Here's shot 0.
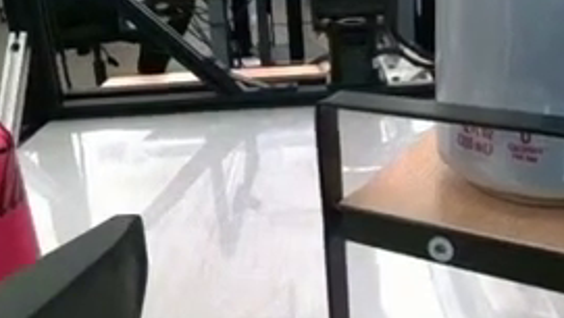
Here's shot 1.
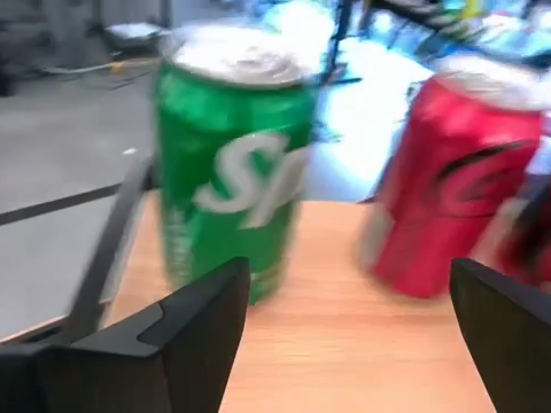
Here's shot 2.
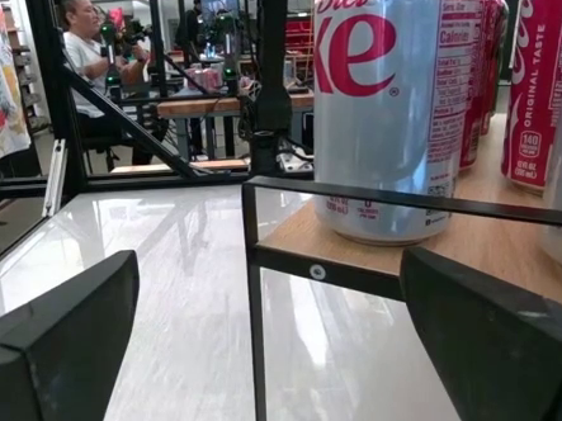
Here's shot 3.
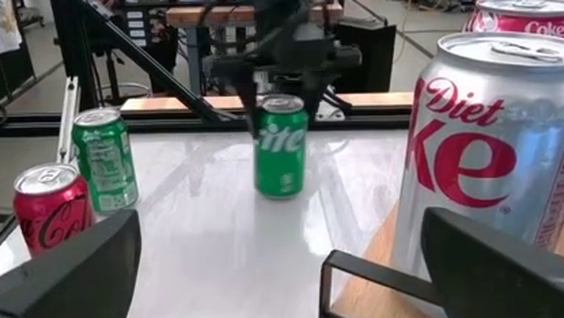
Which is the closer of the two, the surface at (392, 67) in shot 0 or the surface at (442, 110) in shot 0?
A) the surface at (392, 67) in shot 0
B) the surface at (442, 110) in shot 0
B) the surface at (442, 110) in shot 0
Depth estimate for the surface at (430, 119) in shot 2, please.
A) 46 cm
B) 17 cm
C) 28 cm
B) 17 cm
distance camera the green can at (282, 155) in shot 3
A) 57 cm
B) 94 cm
A) 57 cm
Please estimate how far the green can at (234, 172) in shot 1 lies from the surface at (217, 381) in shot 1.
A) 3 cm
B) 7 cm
B) 7 cm
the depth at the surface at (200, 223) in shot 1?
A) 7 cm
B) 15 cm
B) 15 cm
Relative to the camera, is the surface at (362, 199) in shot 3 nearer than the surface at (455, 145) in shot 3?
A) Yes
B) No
B) No
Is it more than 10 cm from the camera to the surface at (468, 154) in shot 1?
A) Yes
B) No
A) Yes
